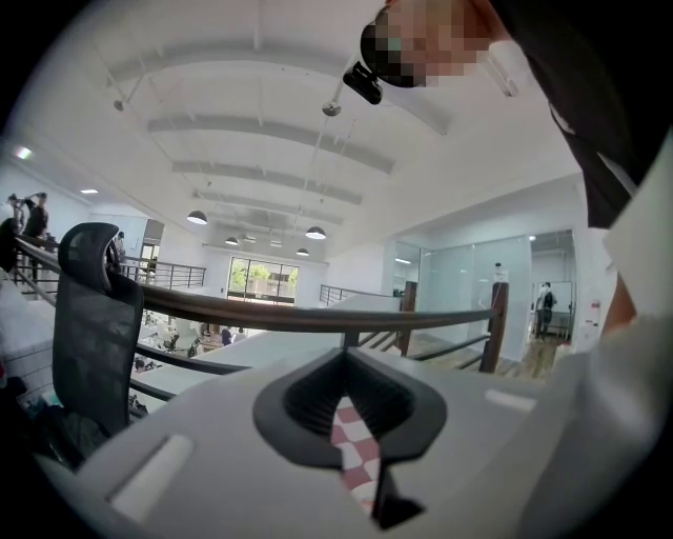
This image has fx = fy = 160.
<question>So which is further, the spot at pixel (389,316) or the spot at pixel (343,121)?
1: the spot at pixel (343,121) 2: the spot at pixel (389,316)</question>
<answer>1</answer>
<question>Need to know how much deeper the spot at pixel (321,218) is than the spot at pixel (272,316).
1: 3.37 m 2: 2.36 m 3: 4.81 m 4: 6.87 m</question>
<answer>3</answer>
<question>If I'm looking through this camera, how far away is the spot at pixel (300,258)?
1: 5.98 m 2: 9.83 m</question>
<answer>1</answer>
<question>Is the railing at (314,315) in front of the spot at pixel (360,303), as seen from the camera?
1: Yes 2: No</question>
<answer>1</answer>
